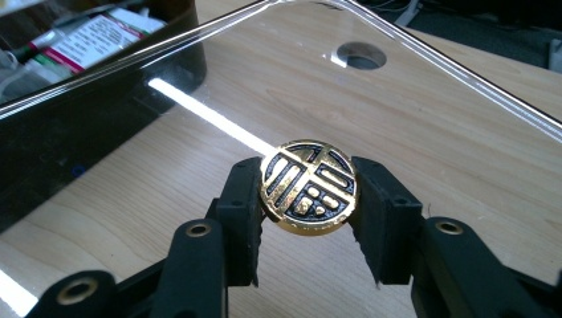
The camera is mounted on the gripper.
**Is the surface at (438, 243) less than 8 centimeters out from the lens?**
yes

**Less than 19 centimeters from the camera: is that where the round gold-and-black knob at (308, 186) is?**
yes

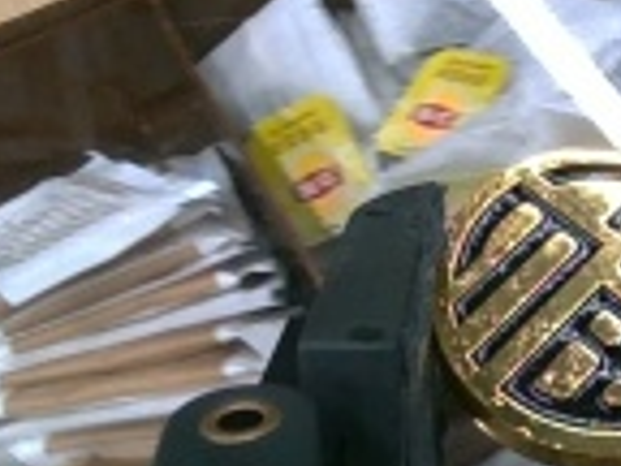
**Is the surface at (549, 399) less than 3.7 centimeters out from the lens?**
no

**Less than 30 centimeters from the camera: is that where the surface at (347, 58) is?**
yes

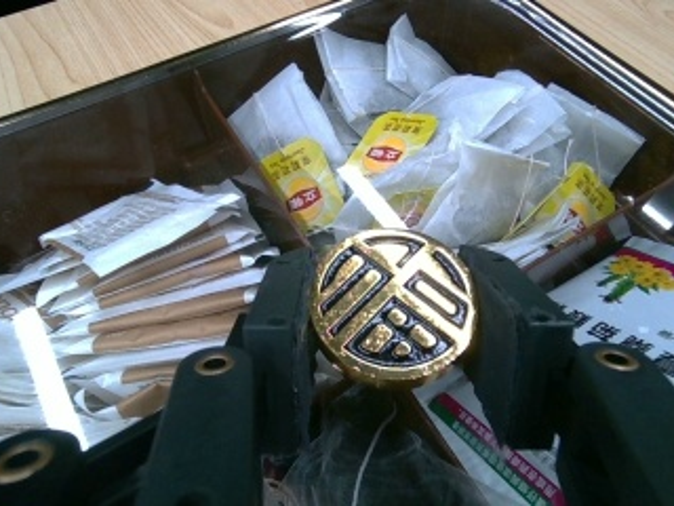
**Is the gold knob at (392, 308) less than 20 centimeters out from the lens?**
yes

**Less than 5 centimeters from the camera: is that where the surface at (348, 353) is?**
no

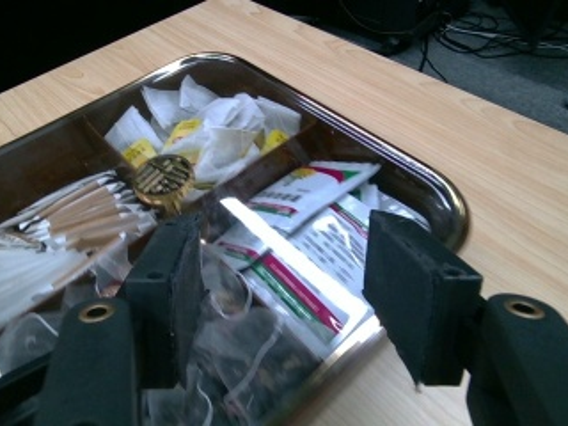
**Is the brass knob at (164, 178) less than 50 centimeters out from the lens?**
yes

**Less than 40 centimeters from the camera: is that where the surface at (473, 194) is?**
yes

